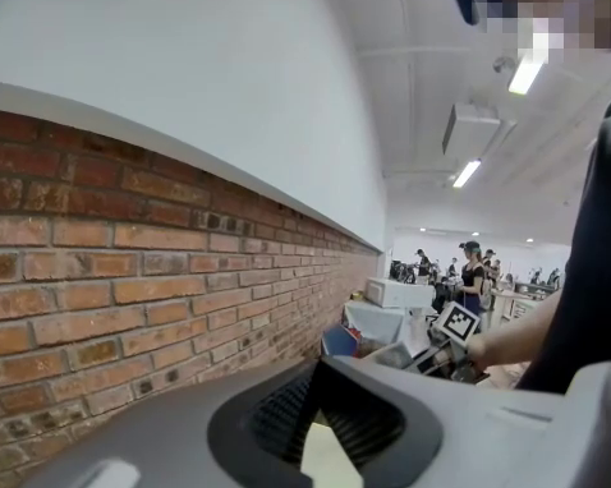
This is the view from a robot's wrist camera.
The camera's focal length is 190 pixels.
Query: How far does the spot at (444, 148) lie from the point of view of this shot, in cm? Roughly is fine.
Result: roughly 214 centimetres
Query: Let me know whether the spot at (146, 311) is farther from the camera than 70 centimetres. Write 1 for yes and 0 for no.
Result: 0
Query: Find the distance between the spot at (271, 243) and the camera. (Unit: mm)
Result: roughly 771 millimetres
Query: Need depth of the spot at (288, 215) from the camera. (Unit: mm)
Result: roughly 874 millimetres
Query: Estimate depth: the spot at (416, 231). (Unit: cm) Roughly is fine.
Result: roughly 446 centimetres
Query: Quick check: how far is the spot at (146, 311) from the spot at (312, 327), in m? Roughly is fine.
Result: roughly 1.01 metres
